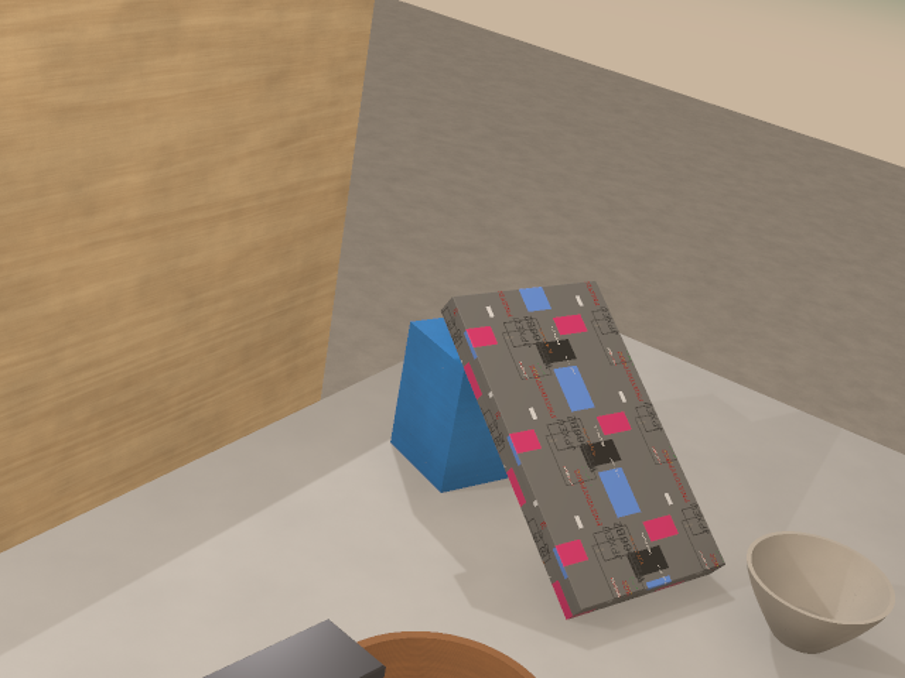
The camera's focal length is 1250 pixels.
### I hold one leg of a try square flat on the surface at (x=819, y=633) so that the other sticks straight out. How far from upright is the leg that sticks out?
Around 61 deg.

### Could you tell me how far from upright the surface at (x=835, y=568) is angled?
Around 29 deg.

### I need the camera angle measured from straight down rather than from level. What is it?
Around 64 deg.

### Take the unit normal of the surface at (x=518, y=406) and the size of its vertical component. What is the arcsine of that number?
Around 56 deg.

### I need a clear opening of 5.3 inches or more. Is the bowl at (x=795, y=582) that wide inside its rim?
Nope.

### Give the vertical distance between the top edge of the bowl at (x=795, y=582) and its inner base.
Around 1.5 inches.

